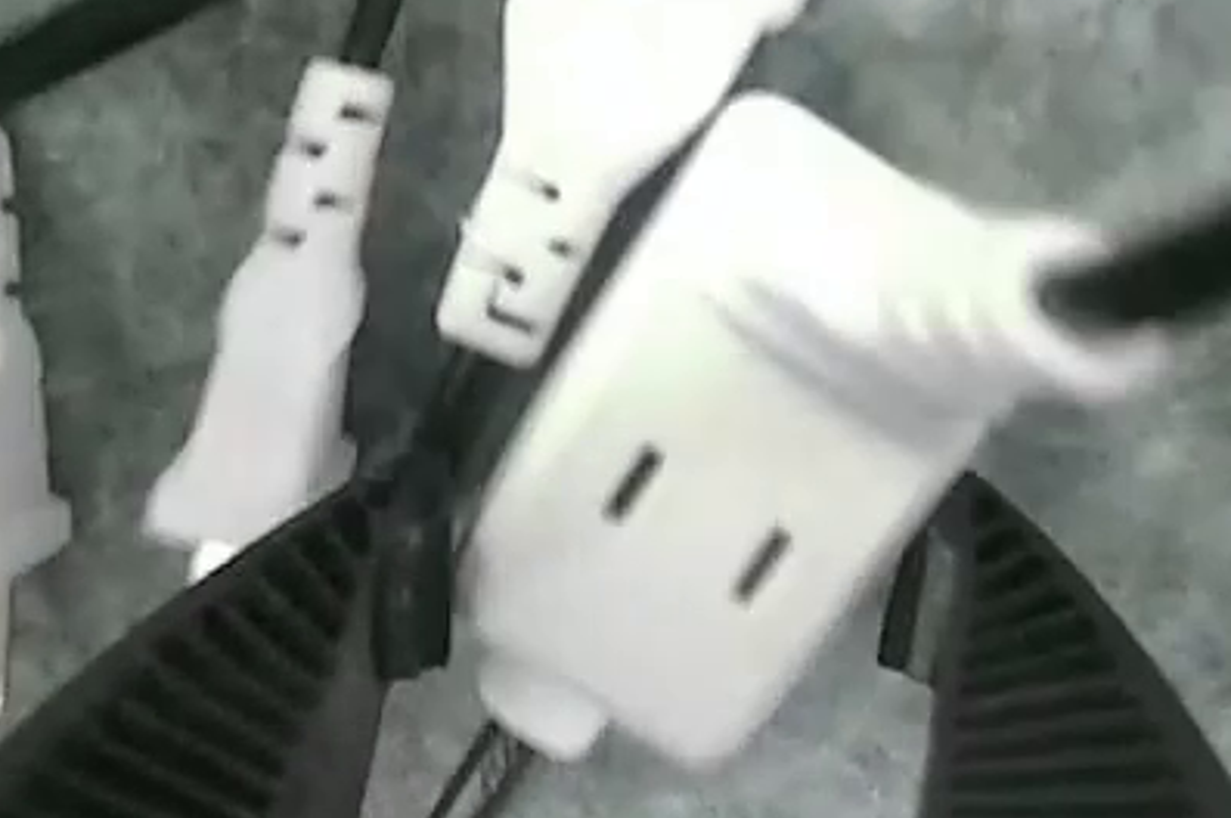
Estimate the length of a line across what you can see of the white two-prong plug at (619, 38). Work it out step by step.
Physical size: about 2.1 cm
Edges: (505, 16), (745, 63)
Size in the image = sqrt((745 - 505)^2 + (63 - 16)^2) = 245 px
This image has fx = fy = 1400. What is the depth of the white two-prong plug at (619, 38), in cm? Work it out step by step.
Depth = focal length * physical size / size in the image = 1400 * 2.1 / 245 = 12.0 cm
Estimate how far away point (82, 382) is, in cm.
13.9
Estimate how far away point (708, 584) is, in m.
0.12
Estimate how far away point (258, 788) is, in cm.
8.9
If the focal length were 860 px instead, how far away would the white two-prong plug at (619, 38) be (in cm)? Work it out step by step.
Depth = focal length * physical size / size in the image = 860 * 2.1 / 245 = 7.4 cm
